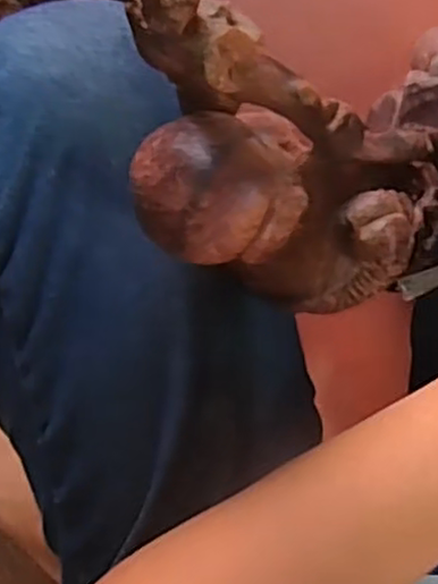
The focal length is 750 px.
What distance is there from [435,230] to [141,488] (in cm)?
17.0

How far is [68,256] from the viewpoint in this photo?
28.4 cm

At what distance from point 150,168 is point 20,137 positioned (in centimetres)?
6.8

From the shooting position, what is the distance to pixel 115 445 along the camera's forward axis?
0.305m

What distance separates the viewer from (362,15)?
23.91 inches

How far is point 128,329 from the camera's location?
292 millimetres

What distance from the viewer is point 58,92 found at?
0.899ft

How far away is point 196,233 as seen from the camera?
233 millimetres

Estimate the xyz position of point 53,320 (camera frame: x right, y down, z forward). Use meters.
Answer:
(-0.064, 0.011, 0.291)

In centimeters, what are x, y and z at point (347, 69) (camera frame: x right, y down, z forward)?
(10.4, -17.9, 59.9)

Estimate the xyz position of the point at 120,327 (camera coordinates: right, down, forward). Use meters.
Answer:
(-0.038, 0.014, 0.292)

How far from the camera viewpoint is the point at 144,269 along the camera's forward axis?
0.287 m

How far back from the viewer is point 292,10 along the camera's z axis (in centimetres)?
61.7

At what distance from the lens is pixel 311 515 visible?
0.828ft
